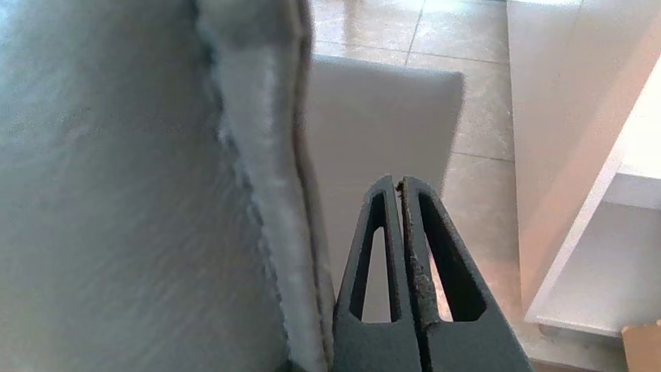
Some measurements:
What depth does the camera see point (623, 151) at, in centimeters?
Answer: 46.0 cm
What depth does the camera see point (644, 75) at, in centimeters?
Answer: 41.3 cm
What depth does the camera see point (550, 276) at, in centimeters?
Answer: 63.0 cm
